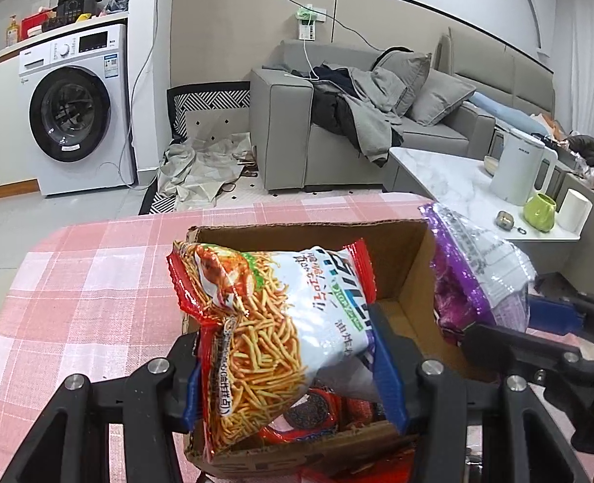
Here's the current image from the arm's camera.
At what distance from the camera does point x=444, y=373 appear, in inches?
3.0 in.

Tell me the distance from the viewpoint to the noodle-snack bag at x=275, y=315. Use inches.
3.8 in.

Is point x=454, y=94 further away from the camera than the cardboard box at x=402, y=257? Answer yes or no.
Yes.

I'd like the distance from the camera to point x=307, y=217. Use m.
0.450 m.

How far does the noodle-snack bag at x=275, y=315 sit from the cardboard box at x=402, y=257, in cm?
20.6 cm.

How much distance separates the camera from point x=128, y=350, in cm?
24.5 cm.

